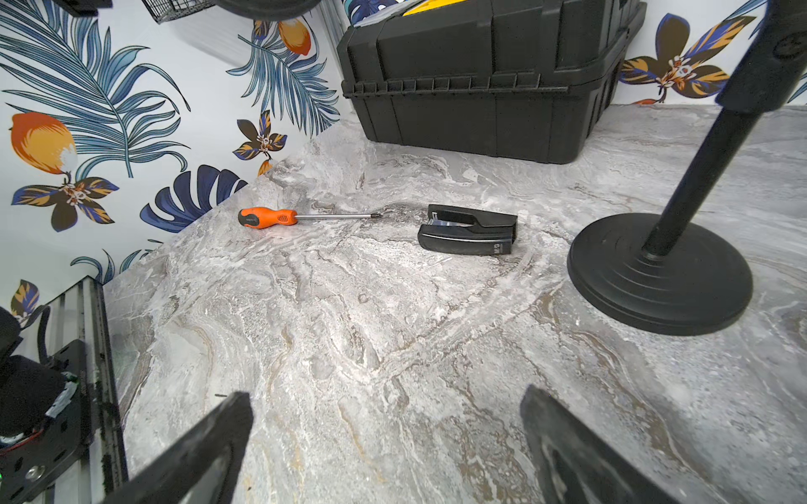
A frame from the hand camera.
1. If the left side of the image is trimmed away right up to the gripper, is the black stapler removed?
no
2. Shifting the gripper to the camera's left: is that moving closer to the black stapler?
no
